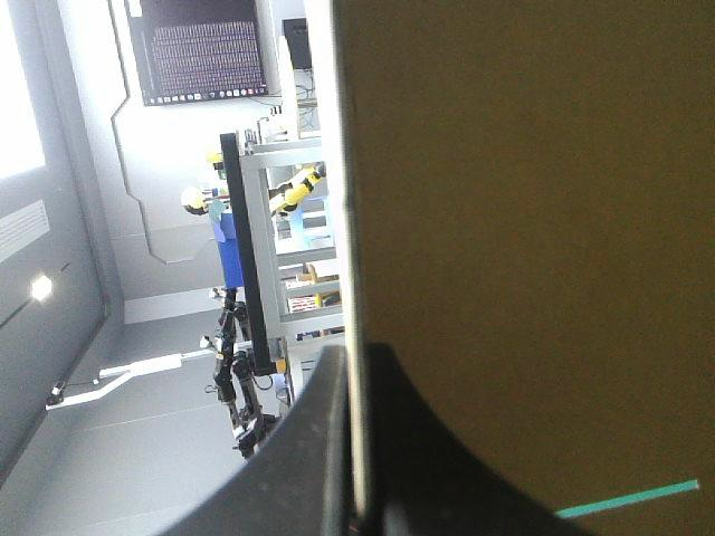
[request] How far is the surface at 131,286 away from the surface at 149,452 in m? Tell me briefly.
[reply] About 1.69 m.
[request] Ranking the surface at 206,372 and the surface at 149,452 by distance from the camera, which comes out farther? Tell me briefly.
[reply] The surface at 206,372.
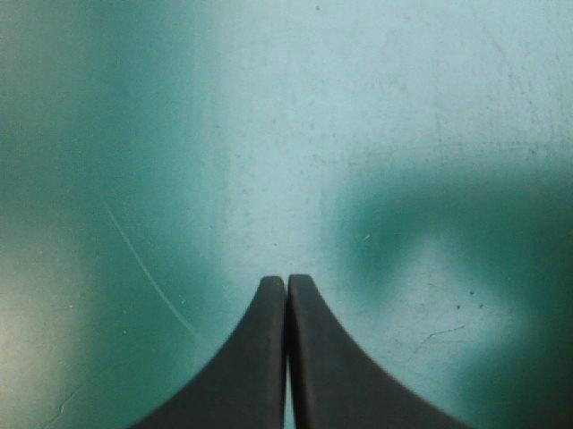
[request] How far is the surface at 568,148 away from the bare teal-green cover @ 403,108 in m? Tell me briefly.
[reply] About 0.14 m.
[request] Ranking the surface at 265,363 and the surface at 68,74 by distance from the camera, which comes out farther? Tell me briefly.
[reply] The surface at 68,74.
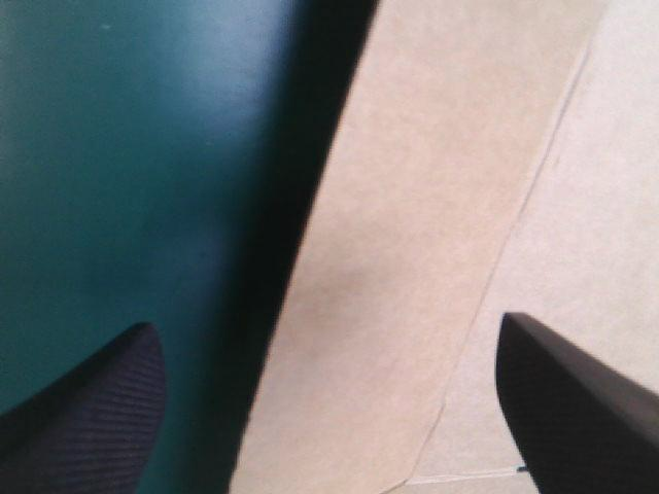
[request] How far is the teal-green cover @ 114,154 away from the surface at 182,144 in m? Tell me briefly.
[reply] About 0.02 m.
[request] Ranking the surface at 201,374 and the surface at 182,144 by distance from the camera, which comes out farther? Tell me briefly.
[reply] The surface at 201,374.
